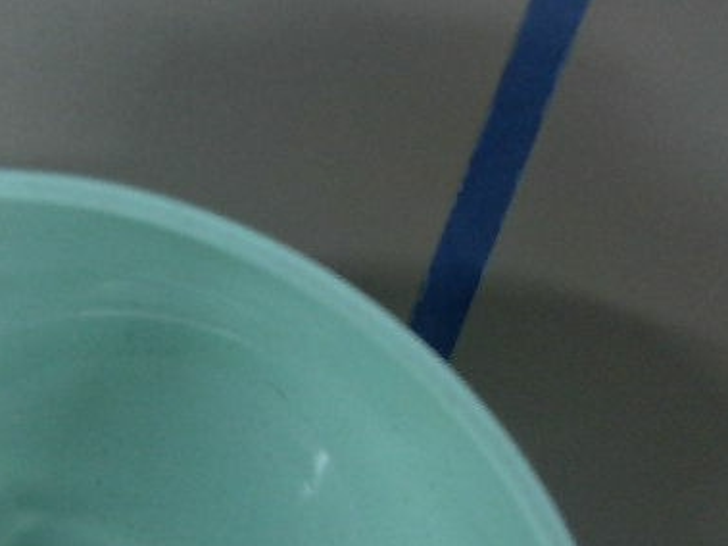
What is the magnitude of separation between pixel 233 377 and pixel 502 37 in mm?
77

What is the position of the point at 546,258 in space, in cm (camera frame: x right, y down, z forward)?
(3.3, -0.3, 16.2)

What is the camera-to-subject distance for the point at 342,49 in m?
0.160

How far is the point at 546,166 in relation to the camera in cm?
16.0

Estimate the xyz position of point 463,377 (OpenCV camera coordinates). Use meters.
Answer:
(0.019, 0.020, 0.166)

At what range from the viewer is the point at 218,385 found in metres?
0.163

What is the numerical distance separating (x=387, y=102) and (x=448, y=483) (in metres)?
0.070

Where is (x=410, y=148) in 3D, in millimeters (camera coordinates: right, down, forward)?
(8, -22, 161)

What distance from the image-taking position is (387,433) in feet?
0.535

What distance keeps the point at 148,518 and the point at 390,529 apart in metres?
0.046

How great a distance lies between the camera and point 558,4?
0.158 m

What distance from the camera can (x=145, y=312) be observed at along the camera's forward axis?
6.28 inches

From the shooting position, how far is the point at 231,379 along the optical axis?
0.162 meters

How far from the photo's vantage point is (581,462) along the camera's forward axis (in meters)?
0.167

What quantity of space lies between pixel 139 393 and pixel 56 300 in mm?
23

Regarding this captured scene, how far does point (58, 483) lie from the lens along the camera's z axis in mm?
166

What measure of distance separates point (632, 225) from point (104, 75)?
0.099m

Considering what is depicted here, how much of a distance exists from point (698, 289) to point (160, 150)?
0.101m
